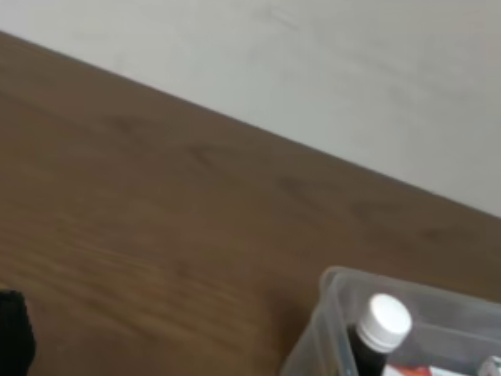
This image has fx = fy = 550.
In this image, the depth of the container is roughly 434 millimeters.
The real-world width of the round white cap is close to 28 millimeters.
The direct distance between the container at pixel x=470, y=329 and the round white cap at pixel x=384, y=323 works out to 141 millimeters.
